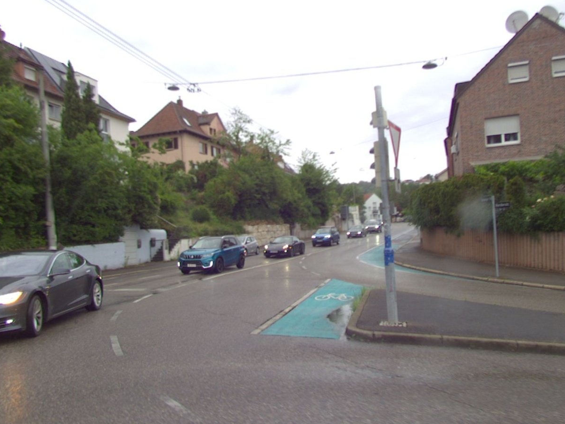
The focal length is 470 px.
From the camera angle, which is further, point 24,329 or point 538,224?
point 538,224

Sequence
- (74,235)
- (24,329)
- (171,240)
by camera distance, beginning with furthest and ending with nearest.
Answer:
1. (171,240)
2. (74,235)
3. (24,329)

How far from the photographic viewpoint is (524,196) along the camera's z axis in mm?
20539

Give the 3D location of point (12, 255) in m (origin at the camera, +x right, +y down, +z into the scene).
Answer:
(-11.54, 1.83, 19.83)

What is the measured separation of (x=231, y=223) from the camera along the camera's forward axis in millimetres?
44928

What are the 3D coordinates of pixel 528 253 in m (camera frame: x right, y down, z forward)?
(10.52, 1.75, 20.32)

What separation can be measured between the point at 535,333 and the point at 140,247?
86.0 ft

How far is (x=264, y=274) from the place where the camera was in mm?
22988

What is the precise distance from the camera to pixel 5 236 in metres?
19.7

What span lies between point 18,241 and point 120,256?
21.1 ft

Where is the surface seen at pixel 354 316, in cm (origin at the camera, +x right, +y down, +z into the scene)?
(161, 228, 1045)

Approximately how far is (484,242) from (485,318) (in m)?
14.2

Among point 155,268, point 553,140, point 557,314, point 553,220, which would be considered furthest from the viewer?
point 155,268

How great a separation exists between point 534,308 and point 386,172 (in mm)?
7133

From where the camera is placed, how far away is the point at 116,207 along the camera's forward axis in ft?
83.9

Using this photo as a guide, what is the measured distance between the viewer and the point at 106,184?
2405 centimetres

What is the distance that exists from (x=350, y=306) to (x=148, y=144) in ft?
156

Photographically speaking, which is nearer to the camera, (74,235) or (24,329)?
(24,329)

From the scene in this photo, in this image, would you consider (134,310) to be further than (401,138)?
Yes

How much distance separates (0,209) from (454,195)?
68.5ft

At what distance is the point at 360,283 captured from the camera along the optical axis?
18.1 m

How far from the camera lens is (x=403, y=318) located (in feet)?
31.0

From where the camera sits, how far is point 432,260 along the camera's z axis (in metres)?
28.1
